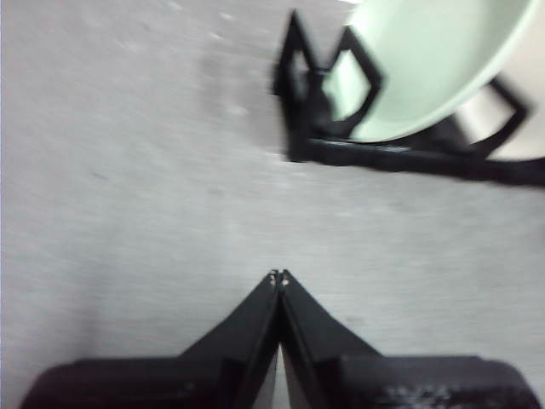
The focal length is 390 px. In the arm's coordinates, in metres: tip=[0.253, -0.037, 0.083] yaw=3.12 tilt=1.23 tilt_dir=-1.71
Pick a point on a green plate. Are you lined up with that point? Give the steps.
Green plate: at (426, 64)
Where the gripper would land, going straight down: (229, 383)
Error right in the picture ≈ 0.117 m
Error up in the picture ≈ 0.226 m
Picture right, in the arm's axes = (cos(yaw), sin(yaw)) = (cos(3.12), sin(3.12)) = (-1.000, 0.022)
Picture up, in the arm's axes = (-sin(yaw), cos(yaw)) = (-0.022, -1.000)
Move = error right × picture right + error up × picture up = 0.117 × (-1.000, 0.022) + 0.226 × (-0.022, -1.000) = (-0.122, -0.223) m
Target = tip + move = (0.253, -0.037) + (-0.122, -0.223) = (0.131, -0.260) m
Distance to move = √((-0.122)² + (-0.223)²) = 0.254 m
Lined up (within 0.02 m)? 0.254 ≥ 0.02, so no
